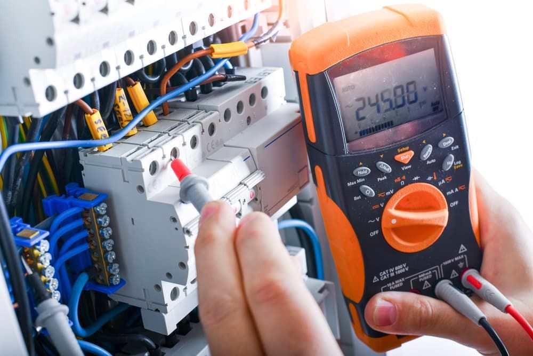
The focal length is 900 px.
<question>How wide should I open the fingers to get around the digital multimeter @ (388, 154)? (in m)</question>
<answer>0.103 m</answer>
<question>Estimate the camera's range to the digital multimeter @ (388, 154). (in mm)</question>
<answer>585 mm</answer>
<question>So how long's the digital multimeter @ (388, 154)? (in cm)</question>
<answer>21.4 cm</answer>
